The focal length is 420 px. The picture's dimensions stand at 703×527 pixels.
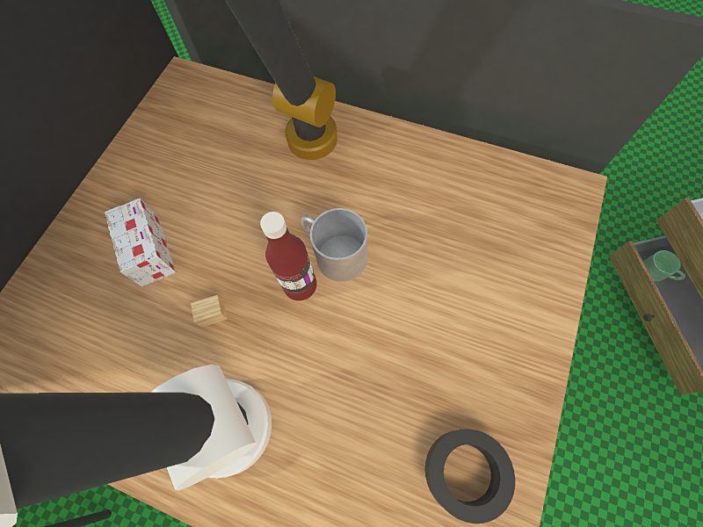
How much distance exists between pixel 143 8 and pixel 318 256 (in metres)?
0.646

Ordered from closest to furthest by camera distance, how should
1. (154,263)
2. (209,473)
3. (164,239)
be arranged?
(209,473) < (154,263) < (164,239)

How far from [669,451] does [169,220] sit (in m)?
1.748

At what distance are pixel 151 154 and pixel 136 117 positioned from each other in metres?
0.110

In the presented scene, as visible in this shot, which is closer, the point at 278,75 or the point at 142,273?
the point at 278,75

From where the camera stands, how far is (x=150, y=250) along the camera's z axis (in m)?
0.696

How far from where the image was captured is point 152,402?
421 mm

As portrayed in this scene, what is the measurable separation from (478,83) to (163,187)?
0.644 metres

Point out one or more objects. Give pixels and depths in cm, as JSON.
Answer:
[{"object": "box", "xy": [139, 242], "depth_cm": 70.3}, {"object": "mug", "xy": [338, 242], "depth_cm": 76.6}, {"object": "bottle", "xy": [288, 258], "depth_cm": 58.6}]

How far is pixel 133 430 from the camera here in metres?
0.373

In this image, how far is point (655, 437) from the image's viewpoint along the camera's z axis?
4.839 feet

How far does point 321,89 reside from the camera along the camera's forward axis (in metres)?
0.711

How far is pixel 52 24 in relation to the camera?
2.263ft

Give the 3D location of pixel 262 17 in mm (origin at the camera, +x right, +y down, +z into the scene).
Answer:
(-110, -304, 519)

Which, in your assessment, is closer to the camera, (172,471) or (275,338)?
(172,471)

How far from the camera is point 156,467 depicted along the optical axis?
42.6 cm

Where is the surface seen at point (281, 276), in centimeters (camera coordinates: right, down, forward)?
(-10.3, 1.9, 62.4)

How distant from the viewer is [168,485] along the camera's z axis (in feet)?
2.057
